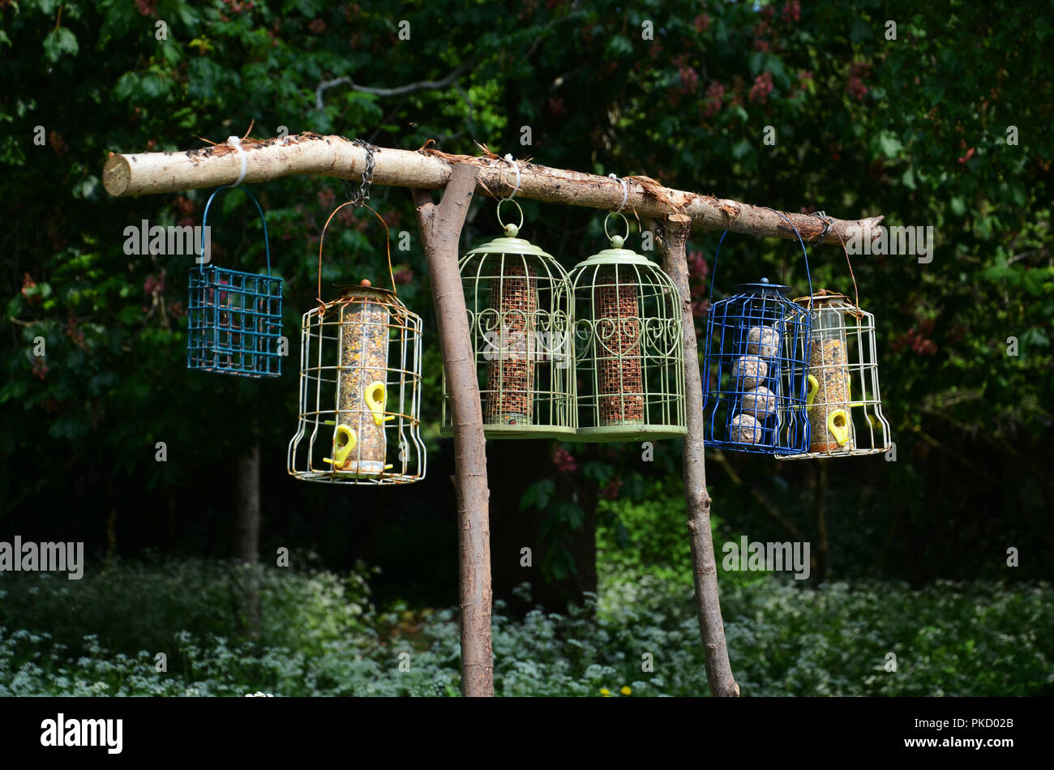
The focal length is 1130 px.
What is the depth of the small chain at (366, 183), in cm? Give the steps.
Edges: (366, 141), (355, 206)
Actual size ≈ 25.6 cm
Size in pixels = √((366 − 355)² + (206 − 141)²) = 66 px
Distance = focal length × actual size ÷ size in pixels = 1130 × 25.6 ÷ 66 = 438.3 cm
